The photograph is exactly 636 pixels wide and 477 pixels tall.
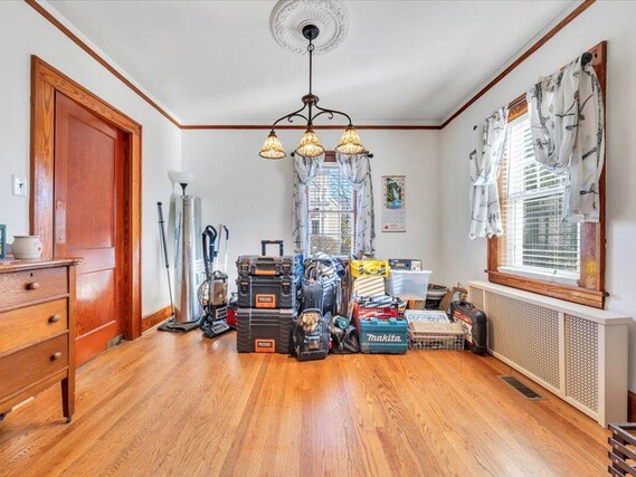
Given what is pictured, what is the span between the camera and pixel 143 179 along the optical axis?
315cm

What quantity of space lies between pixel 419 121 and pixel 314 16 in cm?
250

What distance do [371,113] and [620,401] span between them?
3487 millimetres

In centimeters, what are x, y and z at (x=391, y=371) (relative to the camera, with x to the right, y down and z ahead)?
(58, 105, 232)

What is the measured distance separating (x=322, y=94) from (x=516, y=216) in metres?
2.33

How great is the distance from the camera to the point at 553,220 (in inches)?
90.7

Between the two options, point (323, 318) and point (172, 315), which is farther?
point (172, 315)

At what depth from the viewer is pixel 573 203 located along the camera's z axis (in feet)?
6.08

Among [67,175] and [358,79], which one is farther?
[358,79]

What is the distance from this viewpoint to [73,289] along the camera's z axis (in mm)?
1599

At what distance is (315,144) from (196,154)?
2.58 m

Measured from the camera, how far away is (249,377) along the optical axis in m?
2.19

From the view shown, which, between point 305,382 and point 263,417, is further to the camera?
point 305,382

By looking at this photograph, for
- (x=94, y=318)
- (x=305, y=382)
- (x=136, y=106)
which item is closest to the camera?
(x=305, y=382)

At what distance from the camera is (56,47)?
2057 mm

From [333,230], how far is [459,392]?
2504 mm

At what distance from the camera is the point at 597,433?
1.60m

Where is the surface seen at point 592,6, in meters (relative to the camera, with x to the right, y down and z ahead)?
(1.74, -1.47, 1.89)

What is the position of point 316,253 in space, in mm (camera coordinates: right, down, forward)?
(-19, 201, 4016)

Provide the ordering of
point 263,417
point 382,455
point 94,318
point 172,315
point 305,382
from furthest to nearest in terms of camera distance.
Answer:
point 172,315 → point 94,318 → point 305,382 → point 263,417 → point 382,455

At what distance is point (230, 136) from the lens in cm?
403

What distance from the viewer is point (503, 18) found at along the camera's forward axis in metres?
2.13

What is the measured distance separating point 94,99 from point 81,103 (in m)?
0.16
